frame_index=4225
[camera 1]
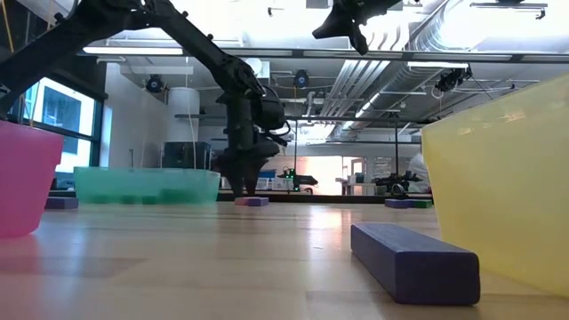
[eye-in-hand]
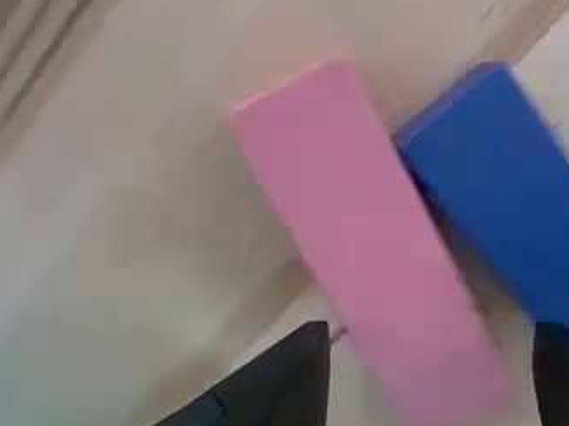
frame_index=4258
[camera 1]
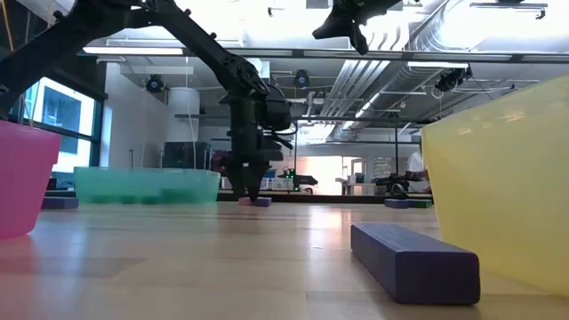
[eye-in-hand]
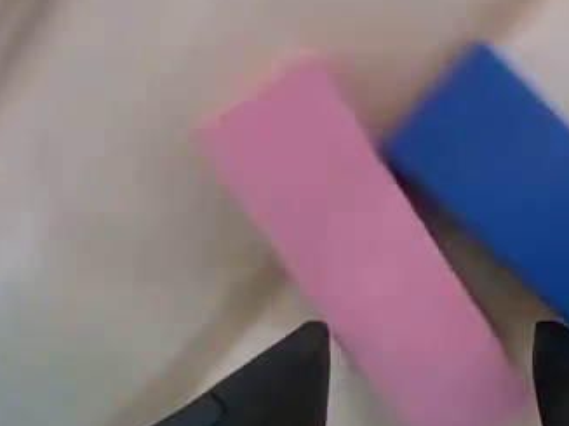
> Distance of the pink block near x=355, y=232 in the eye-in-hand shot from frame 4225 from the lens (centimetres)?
9.5 centimeters.
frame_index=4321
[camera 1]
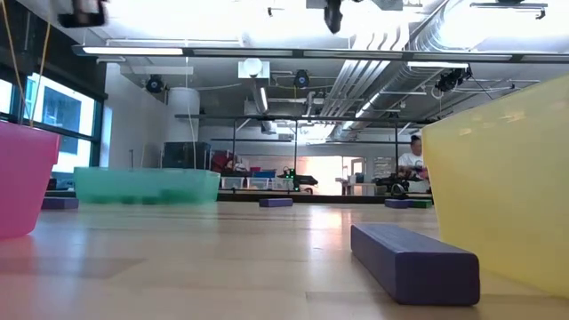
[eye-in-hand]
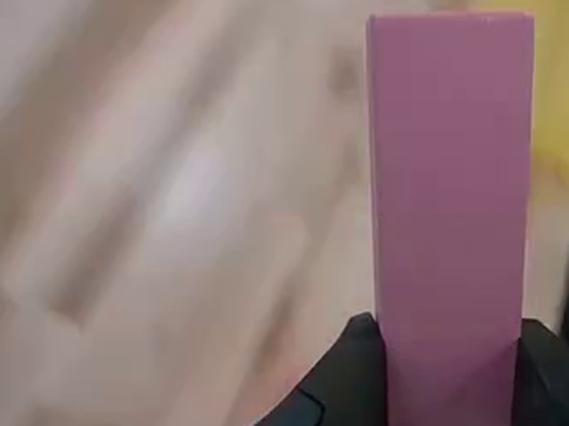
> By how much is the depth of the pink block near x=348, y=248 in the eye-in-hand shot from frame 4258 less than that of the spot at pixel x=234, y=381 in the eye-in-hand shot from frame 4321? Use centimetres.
23.1 centimeters.
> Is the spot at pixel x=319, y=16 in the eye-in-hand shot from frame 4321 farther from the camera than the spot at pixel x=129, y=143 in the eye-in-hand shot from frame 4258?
Yes.
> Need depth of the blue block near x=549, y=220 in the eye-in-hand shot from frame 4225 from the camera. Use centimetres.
9.5 centimeters.
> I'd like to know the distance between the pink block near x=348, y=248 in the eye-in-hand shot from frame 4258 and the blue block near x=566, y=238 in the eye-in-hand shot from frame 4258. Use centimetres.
3.6 centimeters.
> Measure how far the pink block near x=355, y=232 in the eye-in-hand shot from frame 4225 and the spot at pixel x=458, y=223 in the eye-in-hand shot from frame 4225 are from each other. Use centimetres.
1.9 centimeters.
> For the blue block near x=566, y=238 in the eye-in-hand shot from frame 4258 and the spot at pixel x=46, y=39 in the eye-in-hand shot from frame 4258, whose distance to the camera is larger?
The spot at pixel x=46, y=39 in the eye-in-hand shot from frame 4258.
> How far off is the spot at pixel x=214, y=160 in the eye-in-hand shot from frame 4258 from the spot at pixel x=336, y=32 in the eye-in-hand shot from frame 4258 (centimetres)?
3.1 centimeters.
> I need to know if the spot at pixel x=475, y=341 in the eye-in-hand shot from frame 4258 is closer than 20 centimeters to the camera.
Yes.
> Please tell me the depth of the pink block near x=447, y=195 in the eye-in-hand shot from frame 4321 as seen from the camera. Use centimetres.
8.7 centimeters.
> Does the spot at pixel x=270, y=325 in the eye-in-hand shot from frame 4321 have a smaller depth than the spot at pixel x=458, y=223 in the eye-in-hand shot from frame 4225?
No.
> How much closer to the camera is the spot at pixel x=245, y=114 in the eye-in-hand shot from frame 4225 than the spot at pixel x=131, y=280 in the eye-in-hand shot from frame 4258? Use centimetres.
2.1 centimeters.
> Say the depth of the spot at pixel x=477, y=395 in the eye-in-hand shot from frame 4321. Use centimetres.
9.2 centimeters.
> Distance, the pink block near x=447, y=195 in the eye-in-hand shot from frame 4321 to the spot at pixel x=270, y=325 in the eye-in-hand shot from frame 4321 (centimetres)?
26.5 centimeters.
